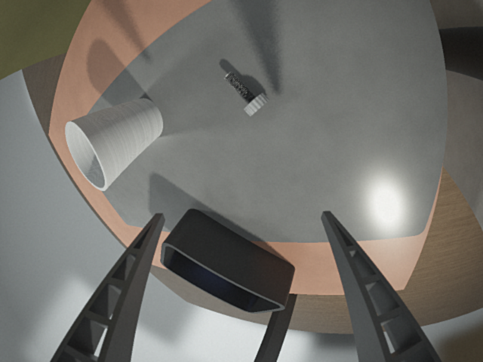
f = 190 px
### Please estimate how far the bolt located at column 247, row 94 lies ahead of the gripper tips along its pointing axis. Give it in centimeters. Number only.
6.6

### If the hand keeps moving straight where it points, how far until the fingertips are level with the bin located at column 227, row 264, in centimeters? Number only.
5.1

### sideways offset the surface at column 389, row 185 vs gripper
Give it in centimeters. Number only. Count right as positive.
13.0

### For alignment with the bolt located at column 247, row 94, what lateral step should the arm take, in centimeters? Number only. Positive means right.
0.3

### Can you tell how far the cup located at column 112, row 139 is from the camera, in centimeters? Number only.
12.6

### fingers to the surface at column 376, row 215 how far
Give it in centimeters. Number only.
14.5

